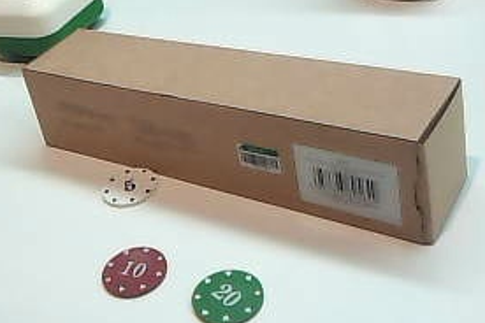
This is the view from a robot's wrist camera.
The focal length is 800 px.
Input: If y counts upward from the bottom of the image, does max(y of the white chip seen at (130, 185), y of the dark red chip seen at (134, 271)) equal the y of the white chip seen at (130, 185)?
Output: Yes
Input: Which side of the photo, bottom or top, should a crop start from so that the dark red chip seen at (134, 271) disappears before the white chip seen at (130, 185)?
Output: Bottom
